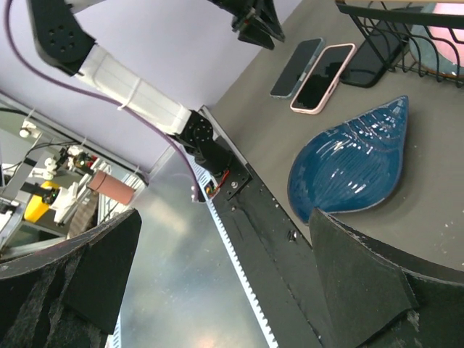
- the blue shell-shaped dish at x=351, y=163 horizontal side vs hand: right
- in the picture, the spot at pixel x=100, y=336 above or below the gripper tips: below
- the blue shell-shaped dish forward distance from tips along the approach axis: 0.190 metres
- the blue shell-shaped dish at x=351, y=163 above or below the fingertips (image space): above
